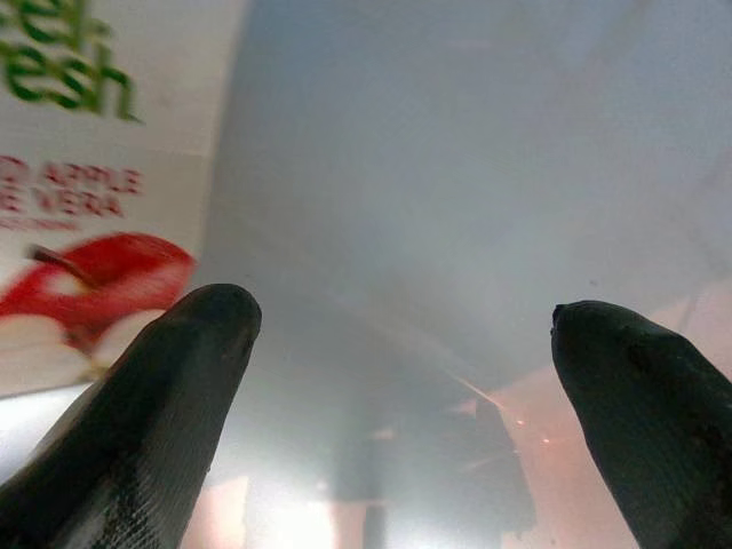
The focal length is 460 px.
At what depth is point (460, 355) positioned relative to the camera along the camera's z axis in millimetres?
216

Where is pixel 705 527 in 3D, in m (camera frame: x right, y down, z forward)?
(0.043, 0.033, 0.059)

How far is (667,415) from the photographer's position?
6.5 centimetres

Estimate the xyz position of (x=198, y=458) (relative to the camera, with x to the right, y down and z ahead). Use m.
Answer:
(-0.026, 0.030, 0.072)

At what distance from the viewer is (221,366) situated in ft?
0.260

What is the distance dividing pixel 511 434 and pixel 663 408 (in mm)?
187

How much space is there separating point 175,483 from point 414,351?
15.1 cm

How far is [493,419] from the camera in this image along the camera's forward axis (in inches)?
9.21

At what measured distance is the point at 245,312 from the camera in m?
0.093

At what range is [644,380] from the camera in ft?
0.230

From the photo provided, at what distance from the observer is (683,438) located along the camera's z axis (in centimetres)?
6.3

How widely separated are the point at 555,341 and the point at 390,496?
13.0cm

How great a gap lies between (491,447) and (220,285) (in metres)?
0.185

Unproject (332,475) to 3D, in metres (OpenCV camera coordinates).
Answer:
(-0.014, 0.082, 0.184)

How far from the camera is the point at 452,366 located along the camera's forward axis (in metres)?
0.216

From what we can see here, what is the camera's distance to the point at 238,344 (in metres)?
0.088

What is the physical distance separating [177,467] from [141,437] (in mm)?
11
